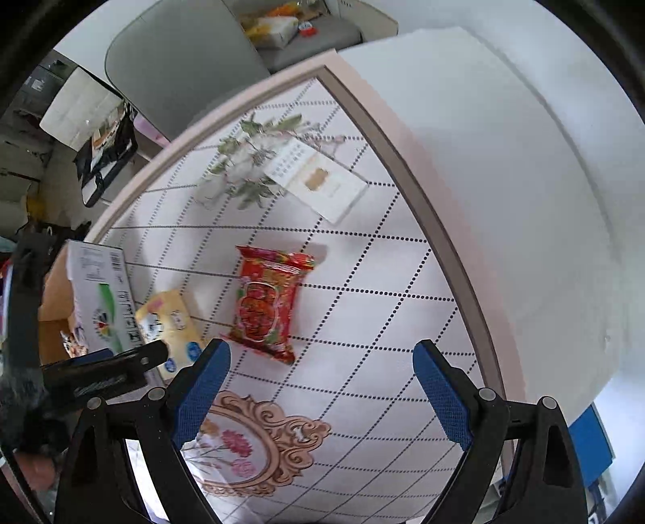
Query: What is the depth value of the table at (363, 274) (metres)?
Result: Around 0.25 m.
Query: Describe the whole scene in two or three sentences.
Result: A gripper with black jaws and blue textured pads is held over a table with a white cover patterned with dotted diamonds and flowers. A red snack packet, a yellow cartoon-printed packet, a flat white packet and an open cardboard box are on the table. A grey chair with some items on it stands beyond the table.
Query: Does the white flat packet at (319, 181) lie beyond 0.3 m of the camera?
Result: No.
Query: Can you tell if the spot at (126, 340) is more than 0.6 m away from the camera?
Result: No.
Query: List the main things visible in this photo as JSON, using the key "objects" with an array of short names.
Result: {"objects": ["red snack packet", "yellow packet with cartoon print", "white flat packet", "open cardboard box", "table with patterned cover", "grey chair", "black gripper jaws with blue pads"]}
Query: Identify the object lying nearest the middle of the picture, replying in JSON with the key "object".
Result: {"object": "red snack packet"}
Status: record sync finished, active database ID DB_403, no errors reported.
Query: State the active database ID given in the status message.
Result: The active database ID is DB_403.
